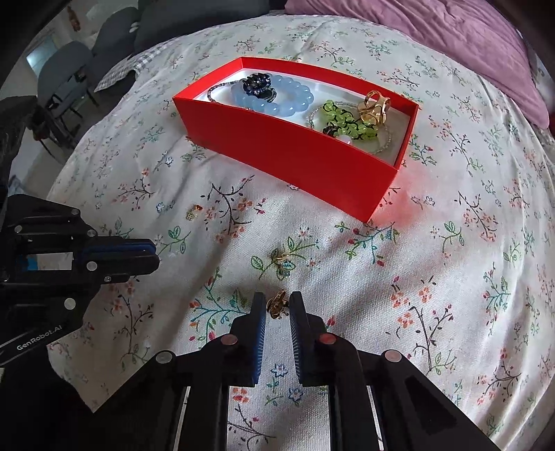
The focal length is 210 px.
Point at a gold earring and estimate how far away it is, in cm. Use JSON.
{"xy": [277, 304], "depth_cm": 12.6}
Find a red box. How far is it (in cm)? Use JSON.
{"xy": [298, 162], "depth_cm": 12.7}
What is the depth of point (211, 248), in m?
0.141
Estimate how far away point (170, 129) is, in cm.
19.1
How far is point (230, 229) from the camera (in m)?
0.143
